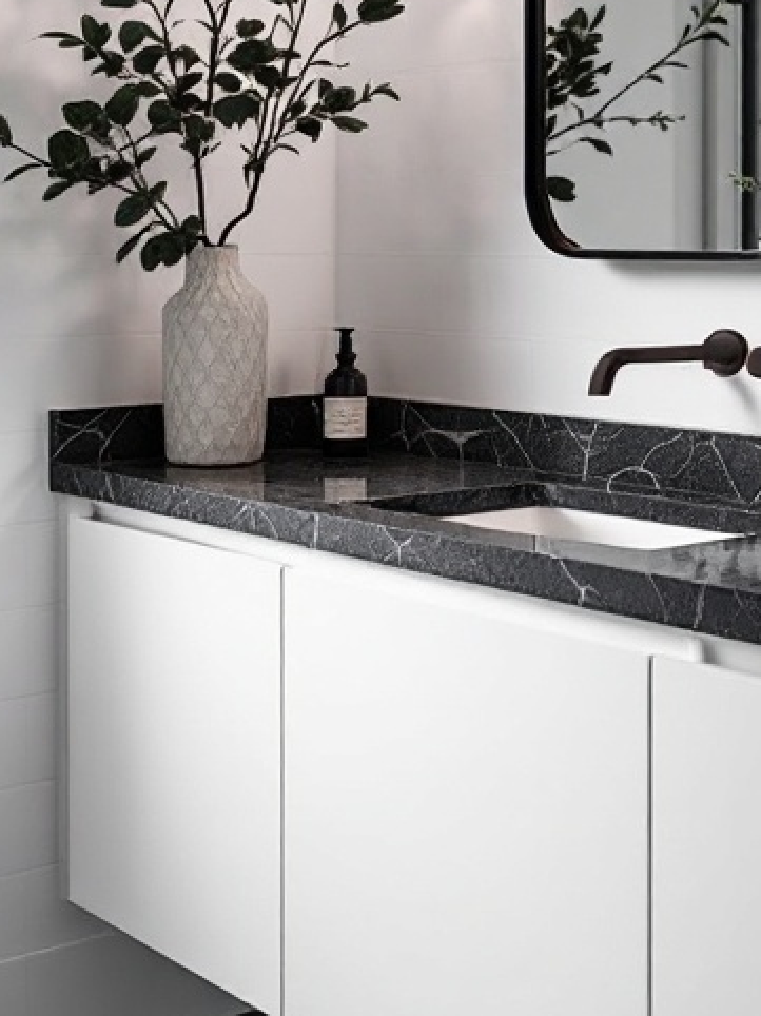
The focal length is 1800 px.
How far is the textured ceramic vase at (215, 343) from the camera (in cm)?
252.1
